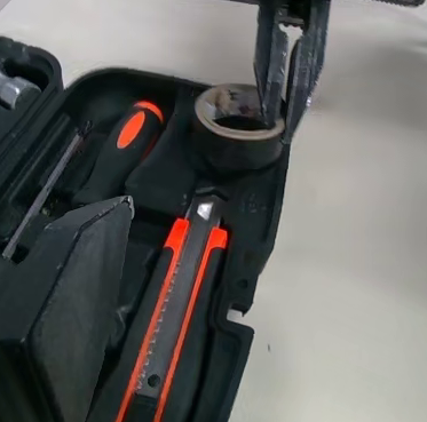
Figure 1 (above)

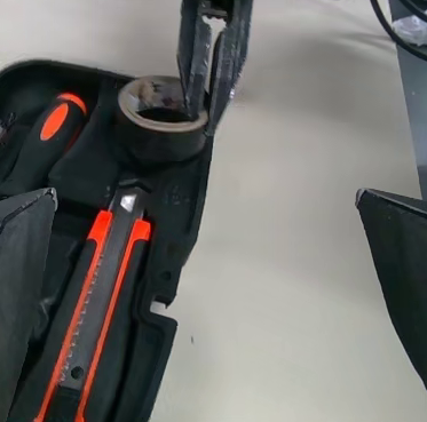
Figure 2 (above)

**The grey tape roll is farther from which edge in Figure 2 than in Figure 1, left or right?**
right

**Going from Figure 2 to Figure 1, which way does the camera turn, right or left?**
left

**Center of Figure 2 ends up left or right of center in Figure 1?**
right

